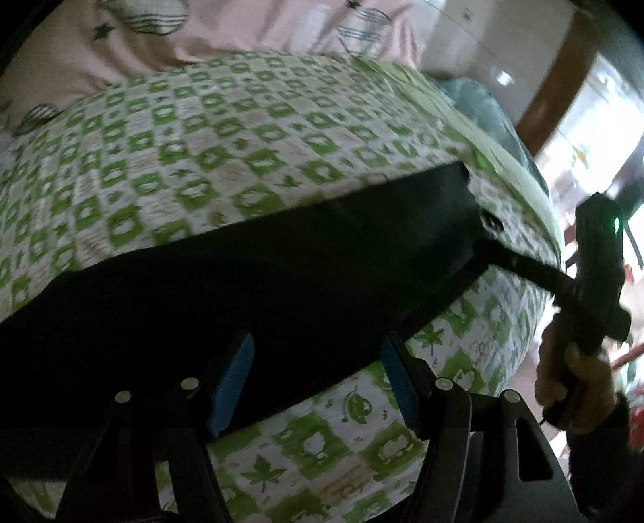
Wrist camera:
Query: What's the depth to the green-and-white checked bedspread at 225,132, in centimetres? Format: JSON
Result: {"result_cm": 26.7}
